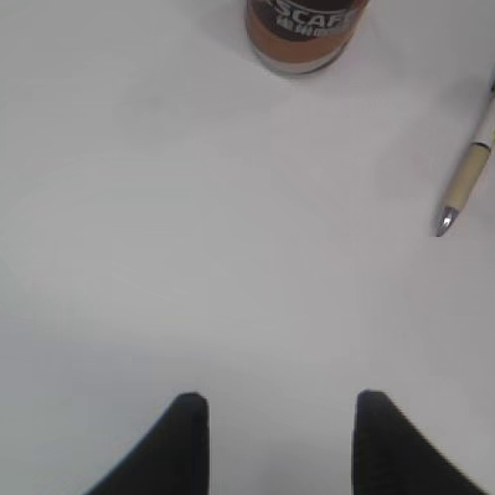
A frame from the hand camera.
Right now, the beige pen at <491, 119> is 28 cm from the gripper tips.
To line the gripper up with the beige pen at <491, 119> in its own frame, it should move 12 cm right and 3 cm up.
